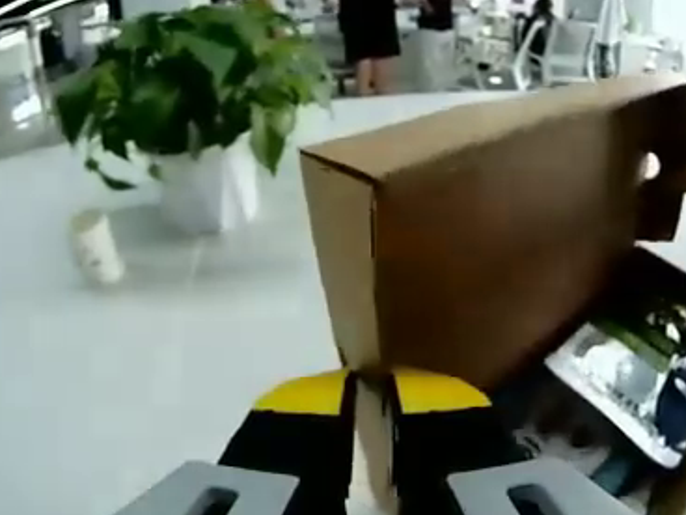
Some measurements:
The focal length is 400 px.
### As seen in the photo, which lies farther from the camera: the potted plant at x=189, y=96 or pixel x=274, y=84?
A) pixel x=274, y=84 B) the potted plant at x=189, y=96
A) pixel x=274, y=84

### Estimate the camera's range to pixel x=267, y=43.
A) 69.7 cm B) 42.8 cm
B) 42.8 cm

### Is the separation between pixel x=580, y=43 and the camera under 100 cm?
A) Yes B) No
B) No

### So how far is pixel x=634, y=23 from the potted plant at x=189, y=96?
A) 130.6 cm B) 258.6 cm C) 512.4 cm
C) 512.4 cm

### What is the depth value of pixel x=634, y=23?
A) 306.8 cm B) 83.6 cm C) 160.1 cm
A) 306.8 cm

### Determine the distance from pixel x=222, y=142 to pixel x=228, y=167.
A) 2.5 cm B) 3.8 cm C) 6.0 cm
B) 3.8 cm

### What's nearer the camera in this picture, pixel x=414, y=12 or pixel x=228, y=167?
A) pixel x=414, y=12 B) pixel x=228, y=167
B) pixel x=228, y=167

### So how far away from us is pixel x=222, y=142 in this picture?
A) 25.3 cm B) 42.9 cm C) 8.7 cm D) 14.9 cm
B) 42.9 cm

